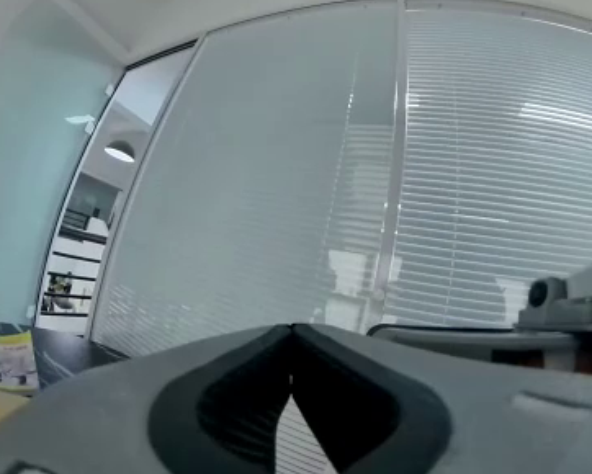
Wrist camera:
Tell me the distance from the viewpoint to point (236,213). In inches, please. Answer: It's about 31.5 in away.
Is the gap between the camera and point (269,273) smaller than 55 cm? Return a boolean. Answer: false
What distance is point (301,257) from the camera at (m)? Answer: 0.698 m, roughly.
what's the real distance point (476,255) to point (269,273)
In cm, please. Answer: 56.2 cm
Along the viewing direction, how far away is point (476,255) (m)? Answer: Somewhere near 0.548 m.
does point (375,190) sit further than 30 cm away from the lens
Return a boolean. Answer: true
